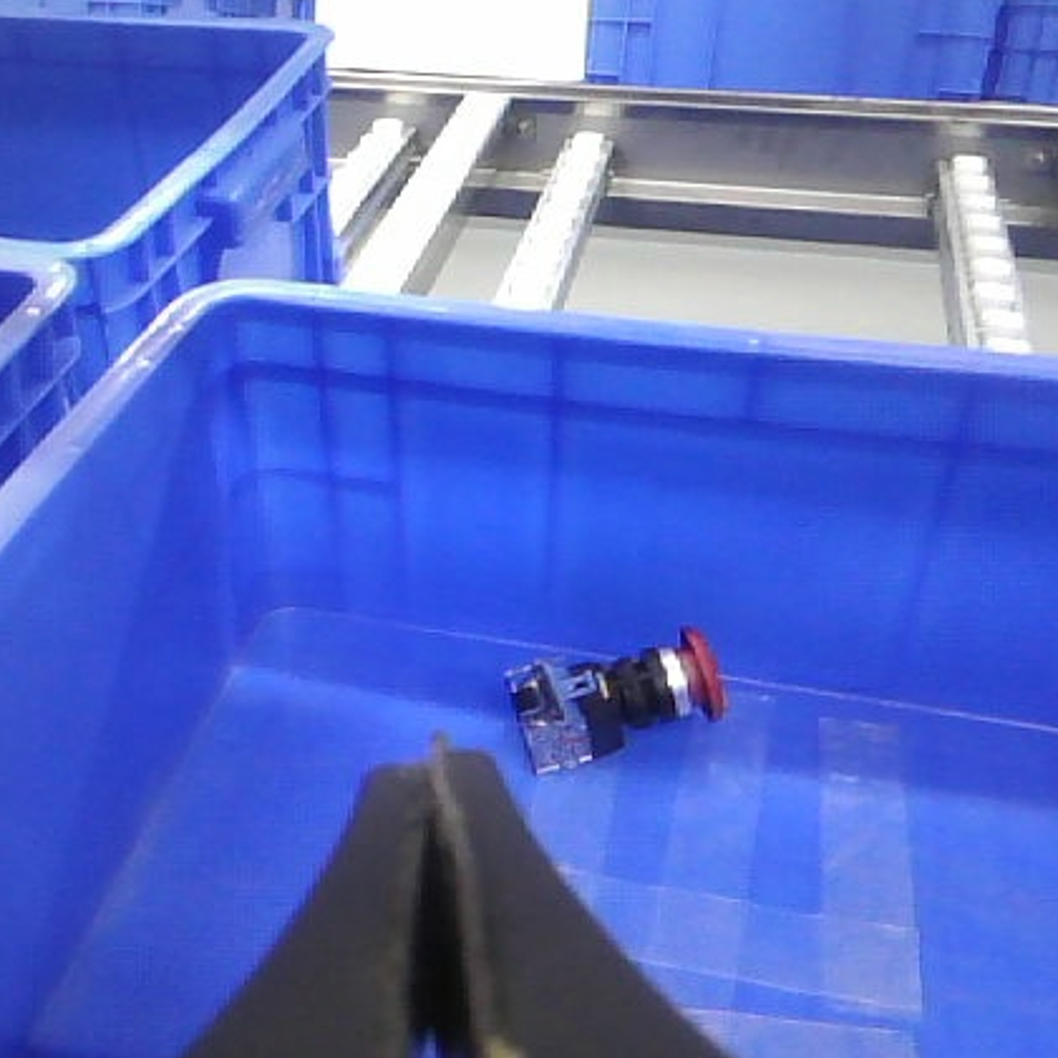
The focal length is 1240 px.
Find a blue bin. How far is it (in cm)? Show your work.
Position in the image: (749, 18)
Endpoints: (591, 12), (994, 26)
Apparent size = √((994 − 591)² + (26 − 12)²) = 403 px
Actual size ≈ 41.6 cm
Distance from the camera = focal length × actual size / apparent size = 1240 × 41.6 / 403 = 128.0 cm
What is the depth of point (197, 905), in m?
0.444
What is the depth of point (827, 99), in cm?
104.2
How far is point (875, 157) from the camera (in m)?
1.030
